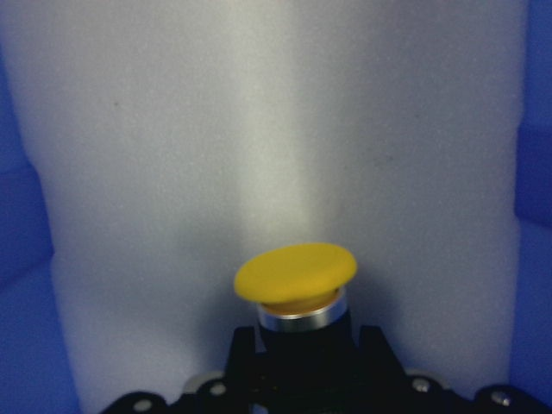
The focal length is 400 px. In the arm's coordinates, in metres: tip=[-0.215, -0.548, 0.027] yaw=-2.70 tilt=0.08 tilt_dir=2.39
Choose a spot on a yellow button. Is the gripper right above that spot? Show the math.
Yellow button: pixel (296, 278)
Where the gripper would land: (308, 354)
Offset right in the image ~ -0.007 m
Offset up in the image ~ 0.043 m
Image right, in the arm's axes = (cos(yaw), sin(yaw)) = (cos(-2.70), sin(-2.70)) = (-0.904, -0.427)
Image up, in the arm's axes = (-sin(yaw), cos(yaw)) = (0.427, -0.904)
Move = offset right * image right + offset up * image up = -0.007 * (-0.904, -0.427) + 0.043 * (0.427, -0.904) = (0.025, -0.036) m
Goal = tip + move = (-0.215, -0.548) + (0.025, -0.036) = (-0.190, -0.584) m
Length of the move = sqrt(0.025**2 + (-0.036)**2) = 0.044 m
Lined up (within 0.02 m)? 0.044 >= 0.02, so no
